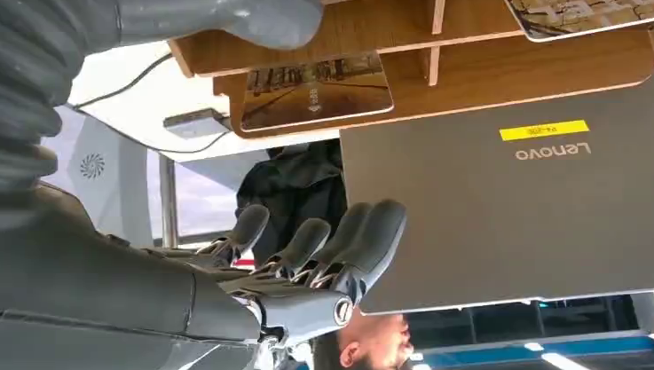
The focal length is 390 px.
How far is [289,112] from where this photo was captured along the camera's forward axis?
0.141 m

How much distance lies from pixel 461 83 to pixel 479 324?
6006 mm

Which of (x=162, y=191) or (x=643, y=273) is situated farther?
(x=162, y=191)

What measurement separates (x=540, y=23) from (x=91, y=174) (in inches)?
62.71

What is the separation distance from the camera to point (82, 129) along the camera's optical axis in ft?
4.821

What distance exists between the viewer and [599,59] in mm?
179

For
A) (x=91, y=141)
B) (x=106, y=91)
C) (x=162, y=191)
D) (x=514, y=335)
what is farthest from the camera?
(x=514, y=335)

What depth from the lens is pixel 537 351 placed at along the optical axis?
200.47 inches

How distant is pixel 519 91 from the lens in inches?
7.01

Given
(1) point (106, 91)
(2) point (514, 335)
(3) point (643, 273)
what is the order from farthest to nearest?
(2) point (514, 335) > (1) point (106, 91) > (3) point (643, 273)

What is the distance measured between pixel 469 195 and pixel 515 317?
598.8 centimetres

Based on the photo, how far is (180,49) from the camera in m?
0.153

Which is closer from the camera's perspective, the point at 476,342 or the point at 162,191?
the point at 162,191

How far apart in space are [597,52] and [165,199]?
2.060 meters

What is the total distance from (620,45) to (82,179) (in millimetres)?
1602

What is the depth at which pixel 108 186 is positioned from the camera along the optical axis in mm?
1387

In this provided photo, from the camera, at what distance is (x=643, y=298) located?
16.900ft

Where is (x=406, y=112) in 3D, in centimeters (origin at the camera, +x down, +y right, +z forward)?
(-3.4, 3.7, 18.1)

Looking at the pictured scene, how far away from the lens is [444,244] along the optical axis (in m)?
0.300

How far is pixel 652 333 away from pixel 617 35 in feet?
22.199

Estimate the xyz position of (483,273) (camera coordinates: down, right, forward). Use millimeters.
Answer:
(66, 115, 285)

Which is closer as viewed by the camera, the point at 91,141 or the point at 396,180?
the point at 396,180

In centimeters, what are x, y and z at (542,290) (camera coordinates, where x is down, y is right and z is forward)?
(7.6, 15.4, 27.5)
